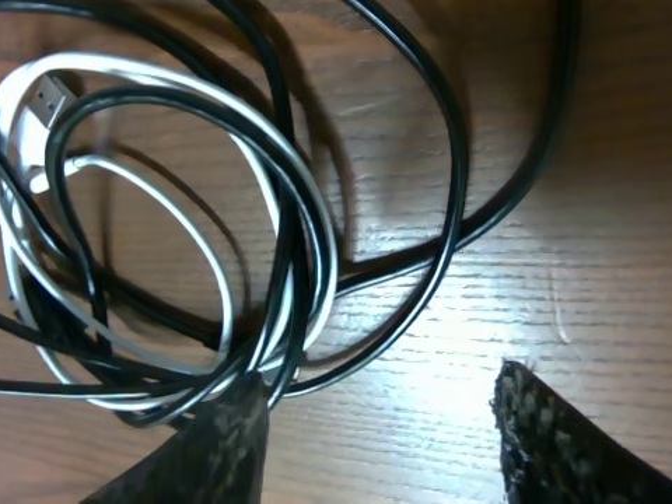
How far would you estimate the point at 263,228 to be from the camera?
0.144m

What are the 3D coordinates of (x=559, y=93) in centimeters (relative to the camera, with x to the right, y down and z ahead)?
(5.2, -3.7, 10.1)

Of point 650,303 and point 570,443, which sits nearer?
point 570,443

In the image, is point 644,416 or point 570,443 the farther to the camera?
point 644,416

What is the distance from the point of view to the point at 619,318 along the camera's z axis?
0.118 meters

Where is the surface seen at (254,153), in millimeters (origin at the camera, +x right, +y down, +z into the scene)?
(-22, -27, 127)

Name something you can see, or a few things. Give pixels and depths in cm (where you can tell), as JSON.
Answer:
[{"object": "white cable", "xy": [11, 238]}, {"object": "black cable", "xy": [459, 156]}, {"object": "white plug", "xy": [46, 95], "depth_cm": 14.6}]

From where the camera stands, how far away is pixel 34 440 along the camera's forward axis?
24.0 cm

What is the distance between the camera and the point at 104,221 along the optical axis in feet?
0.541

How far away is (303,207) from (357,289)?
3.2 centimetres

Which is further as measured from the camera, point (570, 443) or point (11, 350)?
point (11, 350)

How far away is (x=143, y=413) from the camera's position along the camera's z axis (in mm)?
182

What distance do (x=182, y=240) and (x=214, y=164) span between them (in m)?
0.031

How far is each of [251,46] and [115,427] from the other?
0.180 meters

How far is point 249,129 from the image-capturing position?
12.0 centimetres

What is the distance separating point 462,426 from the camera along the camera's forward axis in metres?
0.150

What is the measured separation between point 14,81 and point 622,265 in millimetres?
185

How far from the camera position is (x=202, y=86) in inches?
4.85
